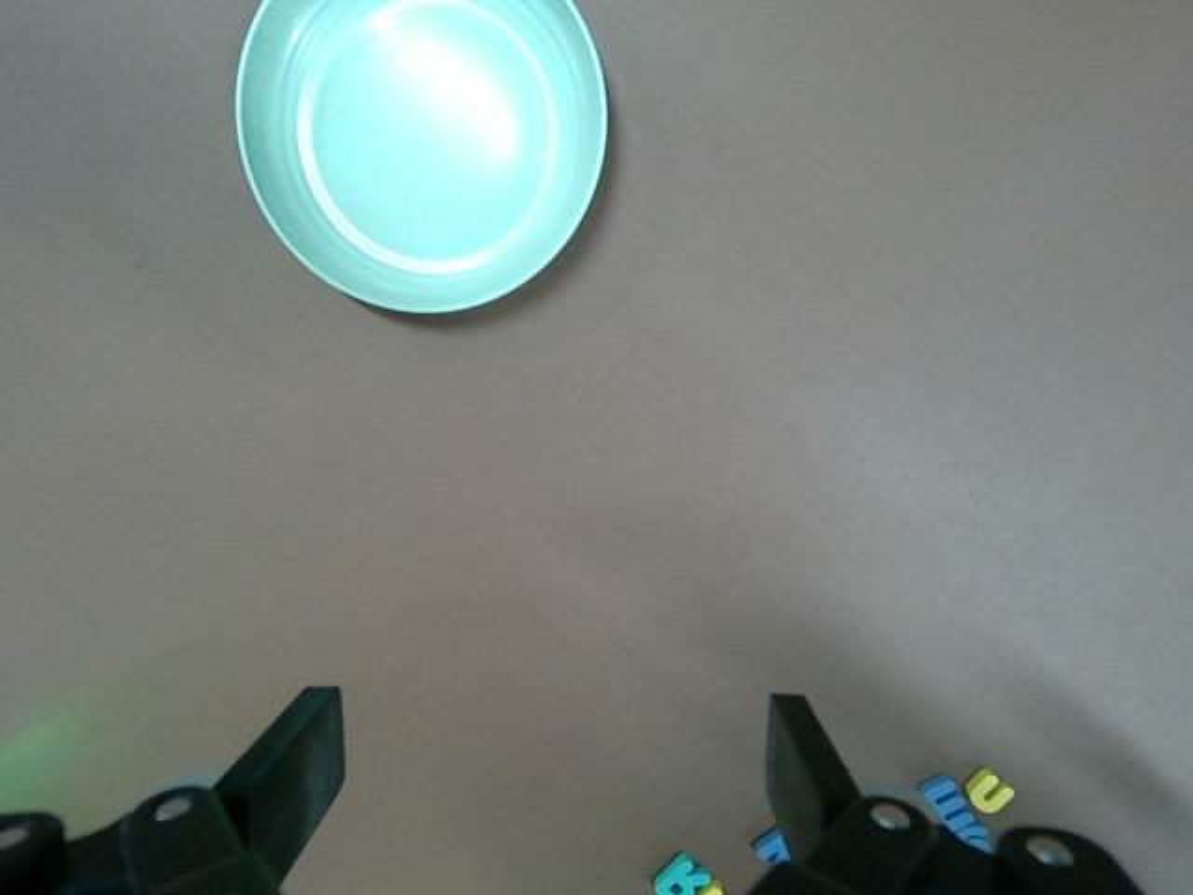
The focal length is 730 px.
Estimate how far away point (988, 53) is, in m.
0.386
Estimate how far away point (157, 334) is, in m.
0.434
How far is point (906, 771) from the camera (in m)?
0.472
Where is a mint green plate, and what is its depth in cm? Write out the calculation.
Position in the image: (424, 135)
Endpoints: (243, 156), (603, 156)
Span in pixels = 603 − 243 = 360 px
True span ≈ 19.5 cm
Distance from the camera = focal length × true span / span in pixels = 730 × 19.5 / 360 = 39.5 cm
